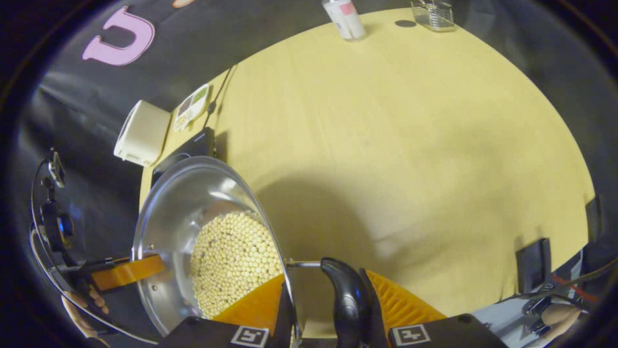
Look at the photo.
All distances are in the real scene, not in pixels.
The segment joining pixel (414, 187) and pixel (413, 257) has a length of 9.9 cm.
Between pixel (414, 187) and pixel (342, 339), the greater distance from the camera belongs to pixel (414, 187).
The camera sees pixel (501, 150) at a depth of 19.3 cm.
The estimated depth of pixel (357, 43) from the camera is 38.4 cm.
